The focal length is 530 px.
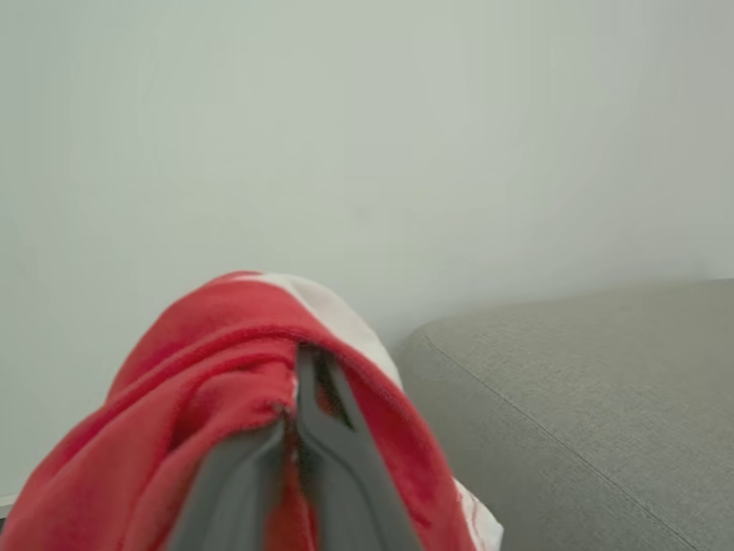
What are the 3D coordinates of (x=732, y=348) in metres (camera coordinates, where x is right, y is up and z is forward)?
(0.416, -0.086, 0.667)

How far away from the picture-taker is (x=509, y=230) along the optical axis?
0.89 meters

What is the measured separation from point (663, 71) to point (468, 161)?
1.310 ft

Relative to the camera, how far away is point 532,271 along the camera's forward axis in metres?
0.97

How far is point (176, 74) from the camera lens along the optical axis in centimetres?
51.2

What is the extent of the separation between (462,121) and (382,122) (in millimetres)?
132

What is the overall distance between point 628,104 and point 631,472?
0.65 metres

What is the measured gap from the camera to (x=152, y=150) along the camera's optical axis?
525mm

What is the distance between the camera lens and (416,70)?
673 millimetres

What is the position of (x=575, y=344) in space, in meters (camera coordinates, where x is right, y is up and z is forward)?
(0.229, -0.078, 0.630)

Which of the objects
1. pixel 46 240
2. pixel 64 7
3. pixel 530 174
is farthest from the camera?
pixel 530 174

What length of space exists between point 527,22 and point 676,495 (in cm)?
58.3

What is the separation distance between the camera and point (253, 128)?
580 mm

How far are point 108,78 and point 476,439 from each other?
0.51 meters

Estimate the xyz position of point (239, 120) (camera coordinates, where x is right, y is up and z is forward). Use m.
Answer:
(-0.138, 0.169, 0.567)

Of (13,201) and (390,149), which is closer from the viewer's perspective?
(13,201)

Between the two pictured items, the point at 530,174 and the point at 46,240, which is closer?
the point at 46,240

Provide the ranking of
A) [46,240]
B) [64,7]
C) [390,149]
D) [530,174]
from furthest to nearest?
[530,174]
[390,149]
[46,240]
[64,7]

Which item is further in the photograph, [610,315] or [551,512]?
[610,315]

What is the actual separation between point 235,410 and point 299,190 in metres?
0.58

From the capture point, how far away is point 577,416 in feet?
1.74

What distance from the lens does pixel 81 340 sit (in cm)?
55.5

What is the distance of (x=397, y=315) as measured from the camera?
32.65 inches
